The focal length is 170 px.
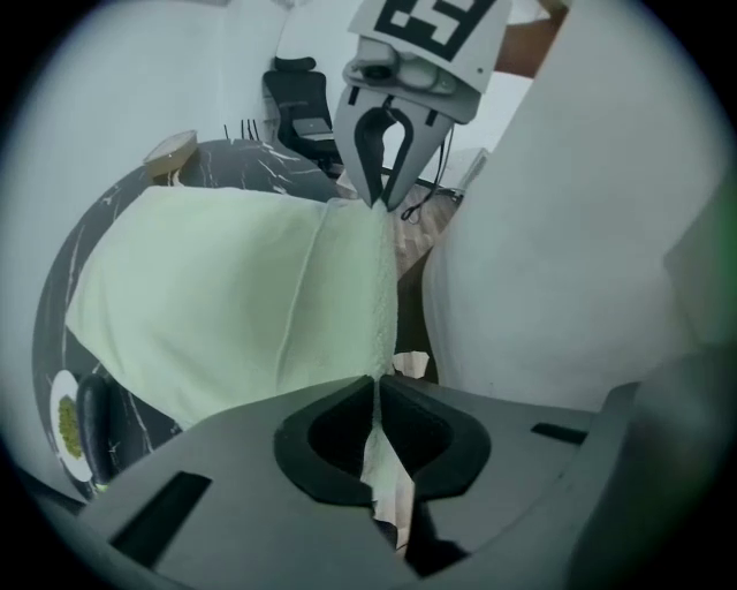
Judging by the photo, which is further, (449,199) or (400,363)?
(449,199)

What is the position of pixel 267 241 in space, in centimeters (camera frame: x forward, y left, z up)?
(19.3, 12.8, 6.5)

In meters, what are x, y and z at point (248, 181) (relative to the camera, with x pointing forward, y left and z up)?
(0.240, 0.218, 0.201)

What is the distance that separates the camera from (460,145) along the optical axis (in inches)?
55.06

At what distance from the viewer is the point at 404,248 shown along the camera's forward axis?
4.330 ft

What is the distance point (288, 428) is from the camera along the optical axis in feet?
0.160

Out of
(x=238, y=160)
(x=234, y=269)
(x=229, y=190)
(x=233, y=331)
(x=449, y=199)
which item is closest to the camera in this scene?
(x=233, y=331)

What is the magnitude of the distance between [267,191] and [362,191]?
197 mm

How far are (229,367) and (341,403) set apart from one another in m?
0.142

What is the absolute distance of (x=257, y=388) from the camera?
133 mm

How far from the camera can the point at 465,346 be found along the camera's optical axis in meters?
0.125

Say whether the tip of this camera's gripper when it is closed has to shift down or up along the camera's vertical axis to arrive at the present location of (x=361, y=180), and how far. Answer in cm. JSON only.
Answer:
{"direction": "up", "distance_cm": 15.9}

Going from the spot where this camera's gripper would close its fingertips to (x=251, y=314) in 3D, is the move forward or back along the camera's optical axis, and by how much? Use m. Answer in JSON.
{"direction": "forward", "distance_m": 0.045}

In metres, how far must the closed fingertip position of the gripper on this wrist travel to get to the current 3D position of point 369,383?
0.015

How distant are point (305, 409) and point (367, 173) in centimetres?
17.7

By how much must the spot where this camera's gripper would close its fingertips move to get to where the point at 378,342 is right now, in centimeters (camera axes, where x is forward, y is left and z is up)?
(0.8, 0.2, 1.9)

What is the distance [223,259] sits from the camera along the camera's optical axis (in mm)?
170

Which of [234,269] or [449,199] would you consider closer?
[234,269]

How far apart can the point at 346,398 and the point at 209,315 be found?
175mm

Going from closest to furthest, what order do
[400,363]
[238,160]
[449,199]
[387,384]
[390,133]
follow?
[387,384] → [238,160] → [400,363] → [390,133] → [449,199]

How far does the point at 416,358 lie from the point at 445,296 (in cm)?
89.6

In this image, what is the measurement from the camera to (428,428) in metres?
0.061

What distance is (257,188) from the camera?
0.237 m

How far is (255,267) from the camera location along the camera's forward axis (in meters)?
0.176

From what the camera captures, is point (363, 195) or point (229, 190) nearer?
point (363, 195)

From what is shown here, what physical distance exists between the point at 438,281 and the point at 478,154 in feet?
7.390

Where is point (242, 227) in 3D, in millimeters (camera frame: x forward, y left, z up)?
(193, 171, 88)
